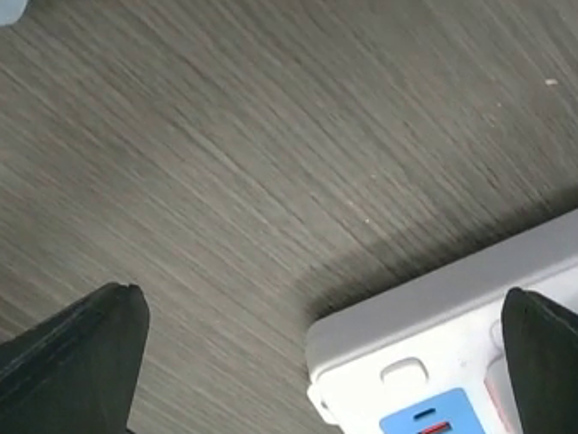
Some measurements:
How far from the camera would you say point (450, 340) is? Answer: around 229 mm
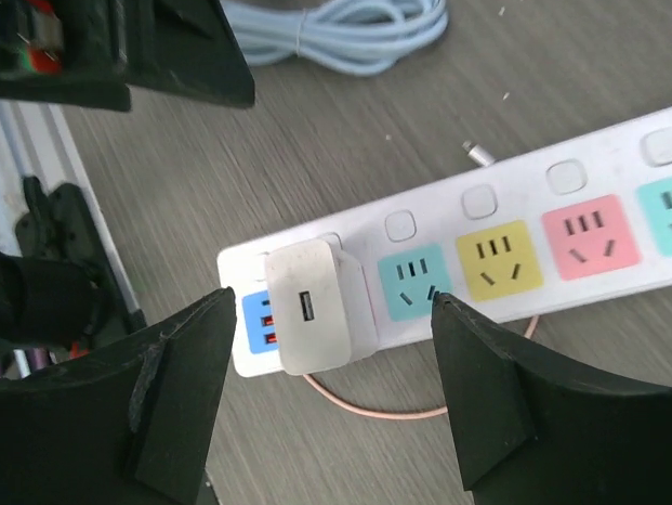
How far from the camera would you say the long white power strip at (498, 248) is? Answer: around 207 mm
